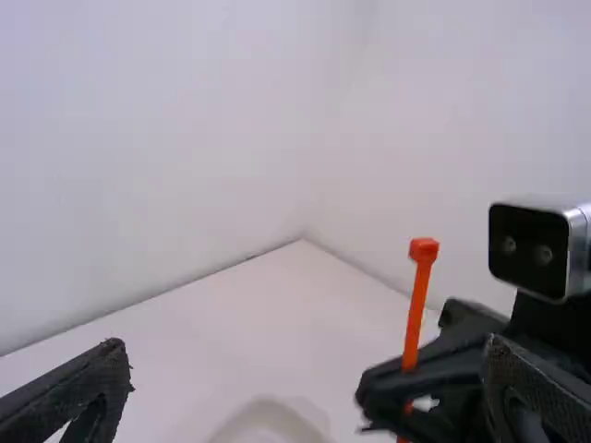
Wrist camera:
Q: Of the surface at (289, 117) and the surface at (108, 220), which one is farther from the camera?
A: The surface at (289, 117) is deeper.
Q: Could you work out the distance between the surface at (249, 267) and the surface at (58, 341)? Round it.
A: Straight line: 16 inches.
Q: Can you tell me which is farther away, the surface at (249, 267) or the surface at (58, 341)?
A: The surface at (249, 267) is more distant.
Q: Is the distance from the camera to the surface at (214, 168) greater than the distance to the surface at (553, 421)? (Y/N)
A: Y.
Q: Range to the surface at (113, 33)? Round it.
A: Estimated at 17 inches.
